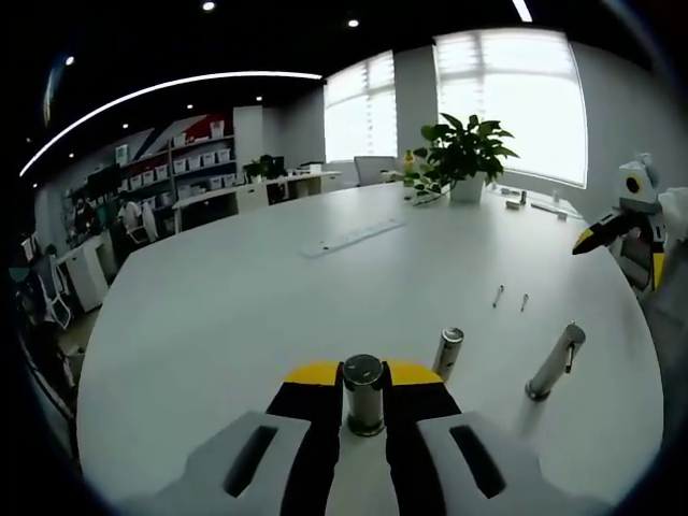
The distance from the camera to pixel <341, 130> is 3.560 m.
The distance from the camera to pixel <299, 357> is 0.186 m.
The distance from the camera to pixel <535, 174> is 1.686 m.
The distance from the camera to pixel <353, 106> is 3.180 m.
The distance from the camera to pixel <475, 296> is 0.257 m.
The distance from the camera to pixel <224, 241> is 0.498 m.
